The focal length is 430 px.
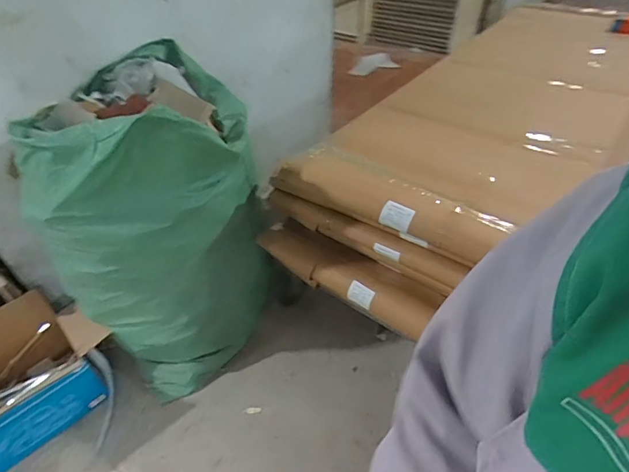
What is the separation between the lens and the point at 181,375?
1.469m

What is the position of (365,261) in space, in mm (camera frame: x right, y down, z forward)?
(153, 78, 1309)

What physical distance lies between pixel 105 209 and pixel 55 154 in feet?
0.555

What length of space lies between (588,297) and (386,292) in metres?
1.051

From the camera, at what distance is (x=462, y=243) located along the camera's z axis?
105.8cm

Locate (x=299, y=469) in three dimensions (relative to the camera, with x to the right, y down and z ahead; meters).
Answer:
(-0.049, 0.723, 1.327)

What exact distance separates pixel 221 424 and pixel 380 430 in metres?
0.530

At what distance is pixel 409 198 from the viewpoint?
108.8 centimetres

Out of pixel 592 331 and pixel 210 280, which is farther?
pixel 210 280

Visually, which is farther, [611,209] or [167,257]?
[167,257]

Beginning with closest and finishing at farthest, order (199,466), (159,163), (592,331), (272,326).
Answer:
1. (592,331)
2. (159,163)
3. (199,466)
4. (272,326)

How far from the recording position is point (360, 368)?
1594 millimetres

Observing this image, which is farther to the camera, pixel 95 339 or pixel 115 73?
pixel 95 339

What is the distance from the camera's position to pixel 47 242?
3.737 feet

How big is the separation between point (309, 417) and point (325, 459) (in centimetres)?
15.0

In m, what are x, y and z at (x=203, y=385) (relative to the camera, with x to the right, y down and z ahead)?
(-0.395, 0.529, 1.495)

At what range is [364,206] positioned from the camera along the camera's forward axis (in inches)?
45.24

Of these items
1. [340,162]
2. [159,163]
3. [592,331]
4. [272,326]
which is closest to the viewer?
[592,331]

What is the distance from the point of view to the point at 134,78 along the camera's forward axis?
4.078 feet

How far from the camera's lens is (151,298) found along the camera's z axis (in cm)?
123.8

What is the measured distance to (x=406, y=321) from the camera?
122.6cm

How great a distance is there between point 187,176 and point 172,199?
8.0cm

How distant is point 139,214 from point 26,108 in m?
0.494
